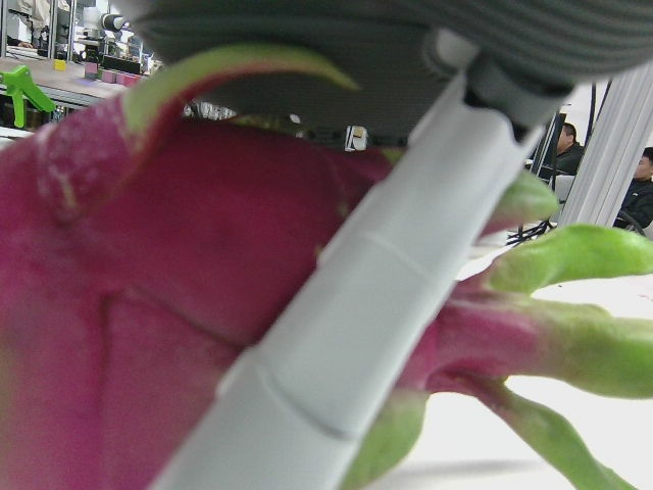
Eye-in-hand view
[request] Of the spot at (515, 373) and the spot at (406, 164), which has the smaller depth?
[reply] The spot at (406, 164).
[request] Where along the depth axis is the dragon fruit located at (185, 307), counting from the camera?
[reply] 0.079 m.
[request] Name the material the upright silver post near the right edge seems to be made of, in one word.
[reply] Metal
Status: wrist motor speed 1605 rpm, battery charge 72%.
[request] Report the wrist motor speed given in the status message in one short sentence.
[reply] The wrist motor speed is 1605 rpm.
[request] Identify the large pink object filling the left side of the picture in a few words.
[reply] A dragon fruit
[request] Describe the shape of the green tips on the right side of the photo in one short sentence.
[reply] They are long, tapering and slightly curved.
